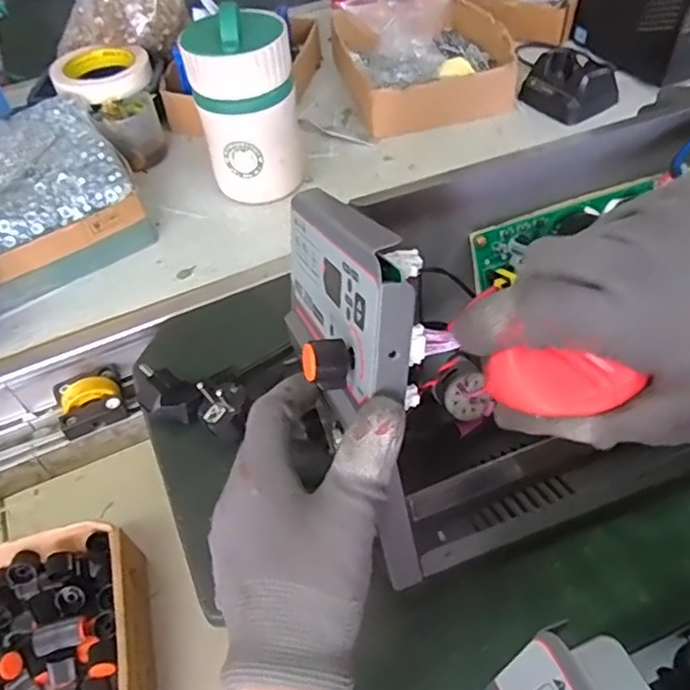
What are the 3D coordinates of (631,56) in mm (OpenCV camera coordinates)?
(346, -349, 745)

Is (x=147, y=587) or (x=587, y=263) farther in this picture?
(x=147, y=587)

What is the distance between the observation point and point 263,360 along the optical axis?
18.30 inches

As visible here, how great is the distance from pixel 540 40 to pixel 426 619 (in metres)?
0.76

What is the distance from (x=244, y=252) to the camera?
0.58m

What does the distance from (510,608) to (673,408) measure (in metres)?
0.20

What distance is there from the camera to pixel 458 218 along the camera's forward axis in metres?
0.34

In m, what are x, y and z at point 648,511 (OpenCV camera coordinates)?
(0.191, 0.105, 0.388)

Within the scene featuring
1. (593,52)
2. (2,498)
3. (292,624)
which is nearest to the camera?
(292,624)

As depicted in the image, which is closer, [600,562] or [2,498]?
[600,562]

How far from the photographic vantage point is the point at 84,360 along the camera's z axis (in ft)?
1.76

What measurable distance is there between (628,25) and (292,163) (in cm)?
45.2

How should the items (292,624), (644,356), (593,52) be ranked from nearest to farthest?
(644,356)
(292,624)
(593,52)

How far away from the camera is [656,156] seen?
34.8 cm

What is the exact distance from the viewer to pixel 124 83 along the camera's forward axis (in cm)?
68.9

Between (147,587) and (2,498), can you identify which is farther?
(2,498)

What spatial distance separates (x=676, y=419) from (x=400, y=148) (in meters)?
0.53

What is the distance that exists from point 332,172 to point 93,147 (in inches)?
9.33

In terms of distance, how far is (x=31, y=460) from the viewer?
0.51 m

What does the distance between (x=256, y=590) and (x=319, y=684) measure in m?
0.04

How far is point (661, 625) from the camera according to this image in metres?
0.34

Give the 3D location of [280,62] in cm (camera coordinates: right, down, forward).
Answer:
(-5.7, -24.9, 54.5)

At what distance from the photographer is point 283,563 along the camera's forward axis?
0.793 ft
